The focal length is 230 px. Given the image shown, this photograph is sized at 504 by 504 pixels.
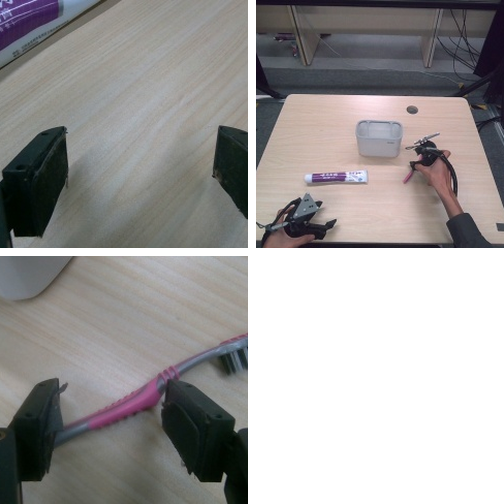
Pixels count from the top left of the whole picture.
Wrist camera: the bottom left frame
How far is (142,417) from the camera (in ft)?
0.391

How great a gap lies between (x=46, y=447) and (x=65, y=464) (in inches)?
1.61

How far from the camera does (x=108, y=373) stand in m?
0.122

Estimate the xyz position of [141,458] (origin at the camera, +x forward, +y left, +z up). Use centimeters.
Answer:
(11.5, -0.8, -3.9)

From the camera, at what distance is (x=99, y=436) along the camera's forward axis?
4.47 inches

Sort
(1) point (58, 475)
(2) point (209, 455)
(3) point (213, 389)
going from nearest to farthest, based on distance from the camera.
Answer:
(2) point (209, 455) < (1) point (58, 475) < (3) point (213, 389)

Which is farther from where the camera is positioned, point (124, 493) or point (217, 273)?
point (217, 273)

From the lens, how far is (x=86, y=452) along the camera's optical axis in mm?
111

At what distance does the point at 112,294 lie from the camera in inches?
5.22

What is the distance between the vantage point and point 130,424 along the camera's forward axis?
0.117 m

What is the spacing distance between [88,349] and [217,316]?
0.079 metres

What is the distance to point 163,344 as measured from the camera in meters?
0.131

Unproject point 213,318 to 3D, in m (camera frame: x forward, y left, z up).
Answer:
(0.139, -0.051, 0.036)

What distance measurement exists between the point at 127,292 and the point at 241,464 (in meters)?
0.106

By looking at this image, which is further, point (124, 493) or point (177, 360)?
point (177, 360)

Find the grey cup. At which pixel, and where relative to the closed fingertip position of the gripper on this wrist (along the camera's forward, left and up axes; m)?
[7,273], offset (-0.016, 0.045, 0.055)

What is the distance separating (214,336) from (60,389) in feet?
0.303

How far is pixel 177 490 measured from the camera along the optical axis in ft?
0.374
